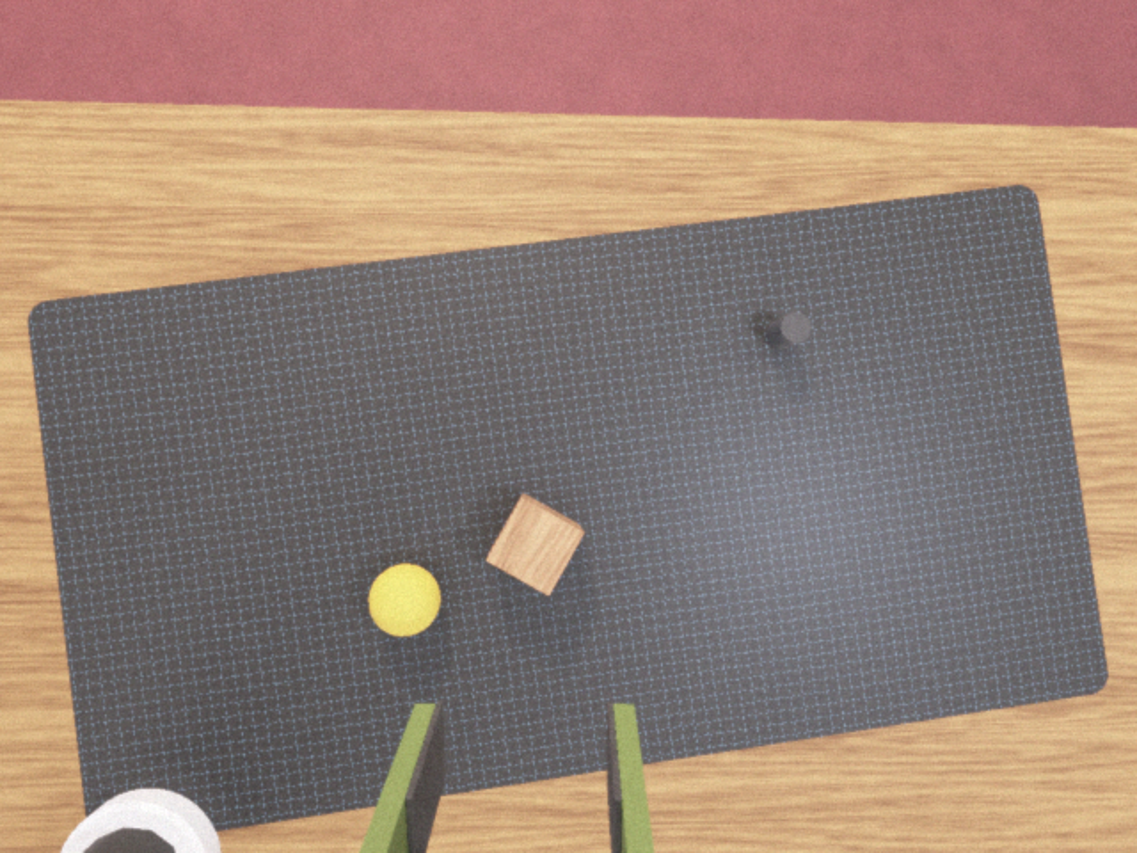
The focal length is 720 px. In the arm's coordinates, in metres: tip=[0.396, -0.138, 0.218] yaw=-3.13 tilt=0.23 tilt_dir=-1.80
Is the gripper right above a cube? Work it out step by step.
Cube: at (535, 544)
Spot straight below the gripper: (531, 545)
Error right in the image ≈ 0.003 m
Error up in the image ≈ 0.001 m
Image right, in the arm's axes = (cos(yaw), sin(yaw)) = (cos(-3.13), sin(-3.13)) = (-1.000, -0.012)
Image up, in the arm's axes = (-sin(yaw), cos(yaw)) = (0.012, -1.000)
Move = error right * image right + error up * image up = 0.003 * (-1.000, -0.012) + 0.001 * (0.012, -1.000) = (-0.003, -0.001) m
Goal = tip + move = (0.396, -0.138) + (-0.003, -0.001) = (0.393, -0.139) m
Length of the move = sqrt((-0.003)^2 + (-0.001)^2) = 0.003 m
Lined up (within 0.02 m)? 0.003 < 0.02, so yes
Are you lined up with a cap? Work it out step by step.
Cap: at (787, 331)
Spot straight below the gripper: (531, 545)
Error right in the image ≈ 0.161 m
Error up in the image ≈ 0.130 m
Image right, in the arm's axes = (cos(yaw), sin(yaw)) = (cos(-3.13), sin(-3.13)) = (-1.000, -0.012)
Image up, in the arm's axes = (-sin(yaw), cos(yaw)) = (0.012, -1.000)
Move = error right * image right + error up * image up = 0.161 * (-1.000, -0.012) + 0.130 * (0.012, -1.000) = (-0.159, -0.132) m
Goal = tip + move = (0.396, -0.138) + (-0.159, -0.132) = (0.237, -0.270) m
Length of the move = sqrt((-0.159)^2 + (-0.132)^2) = 0.207 m
Lined up (within 0.02 m)? 0.207 >= 0.02, so no
